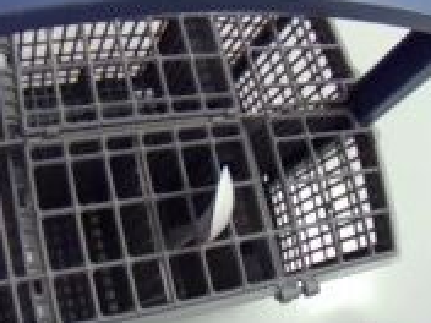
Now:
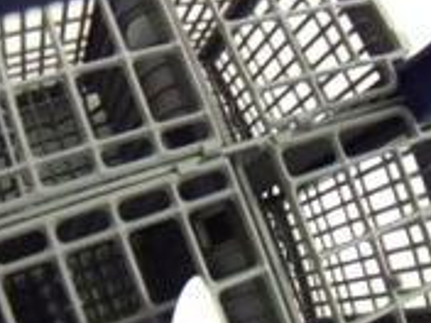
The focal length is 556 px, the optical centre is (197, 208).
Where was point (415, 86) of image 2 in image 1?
[357, 100]
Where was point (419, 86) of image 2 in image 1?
[360, 100]
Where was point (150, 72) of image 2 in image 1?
[201, 70]
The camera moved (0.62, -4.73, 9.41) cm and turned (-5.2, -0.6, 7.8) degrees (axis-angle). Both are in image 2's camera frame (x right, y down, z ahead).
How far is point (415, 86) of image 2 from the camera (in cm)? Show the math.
Same point in image 1: (357, 100)
Lens distortion: too large to triangulate
Depth ≈ 14.5 cm
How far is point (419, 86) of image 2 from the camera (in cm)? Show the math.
Same point in image 1: (360, 100)
Lens distortion: too large to triangulate
Depth ≈ 14.3 cm
